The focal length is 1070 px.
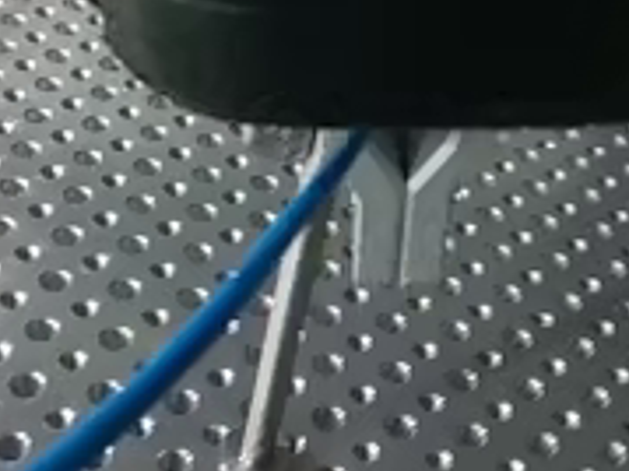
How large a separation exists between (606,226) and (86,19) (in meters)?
0.217

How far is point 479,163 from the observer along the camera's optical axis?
398mm

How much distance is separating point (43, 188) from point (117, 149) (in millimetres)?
35

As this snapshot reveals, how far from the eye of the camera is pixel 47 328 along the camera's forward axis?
30.0cm

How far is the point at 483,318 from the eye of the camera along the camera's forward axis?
13.22 inches

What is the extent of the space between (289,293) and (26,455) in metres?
0.085

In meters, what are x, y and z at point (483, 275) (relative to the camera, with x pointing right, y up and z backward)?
(0.055, -0.013, -0.349)

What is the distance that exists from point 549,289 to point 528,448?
6.9 centimetres

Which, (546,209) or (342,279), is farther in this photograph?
(546,209)

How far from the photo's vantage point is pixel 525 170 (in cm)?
40.0

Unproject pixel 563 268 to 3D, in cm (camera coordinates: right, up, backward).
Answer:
(8.4, -1.1, -35.9)

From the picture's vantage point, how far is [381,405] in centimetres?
29.8

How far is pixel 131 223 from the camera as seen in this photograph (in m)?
0.336

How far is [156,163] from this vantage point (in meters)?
0.363

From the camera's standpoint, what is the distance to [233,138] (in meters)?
0.382

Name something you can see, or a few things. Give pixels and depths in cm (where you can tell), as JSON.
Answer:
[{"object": "cable", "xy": [142, 395]}, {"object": "thin upright post", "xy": [272, 363], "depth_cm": 24.3}]

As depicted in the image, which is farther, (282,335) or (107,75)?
(107,75)
